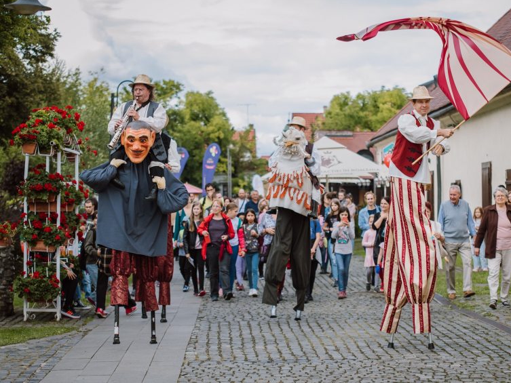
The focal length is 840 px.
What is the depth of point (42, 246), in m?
11.047
